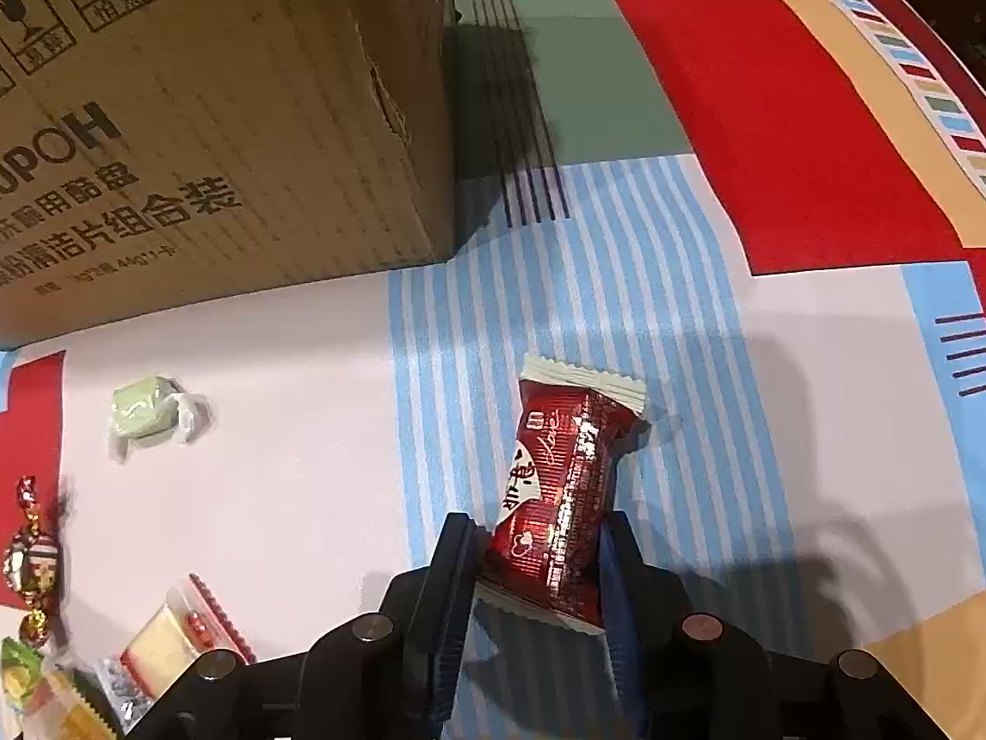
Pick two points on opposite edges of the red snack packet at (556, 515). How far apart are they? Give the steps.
True size: about 5.9 cm
Edges: (536, 617), (587, 369)
Size in pixels = sqrt((587 - 536)^2 + (617 - 369)^2) = 253 px
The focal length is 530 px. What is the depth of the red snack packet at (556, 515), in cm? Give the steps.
Distance = focal length * true size / size in pixels = 530 * 5.9 / 253 = 12.4 cm
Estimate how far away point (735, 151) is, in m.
0.171
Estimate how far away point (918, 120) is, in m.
0.181
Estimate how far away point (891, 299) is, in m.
0.148
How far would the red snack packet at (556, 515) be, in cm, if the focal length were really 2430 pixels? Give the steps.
Distance = focal length * true size / size in pixels = 2430 * 5.9 / 253 = 56.7 cm
